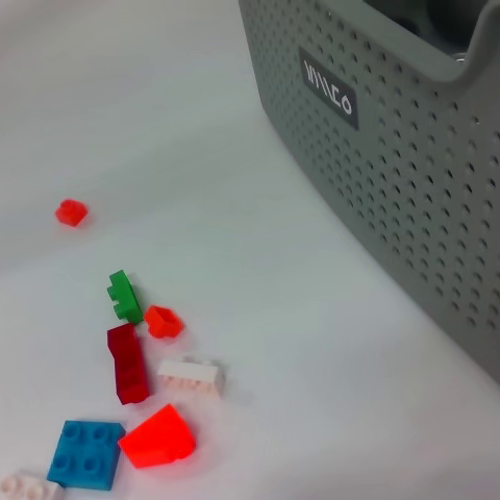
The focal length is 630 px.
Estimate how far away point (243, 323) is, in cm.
34.4
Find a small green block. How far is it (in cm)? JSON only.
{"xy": [121, 292], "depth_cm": 36.7}
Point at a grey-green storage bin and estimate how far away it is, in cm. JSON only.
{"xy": [401, 130], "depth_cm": 24.6}
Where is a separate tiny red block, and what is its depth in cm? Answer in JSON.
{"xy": [163, 322], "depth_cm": 34.2}
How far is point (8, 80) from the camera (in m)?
0.601
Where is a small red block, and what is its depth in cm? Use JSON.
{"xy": [163, 440], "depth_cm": 29.7}
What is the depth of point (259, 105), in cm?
46.9
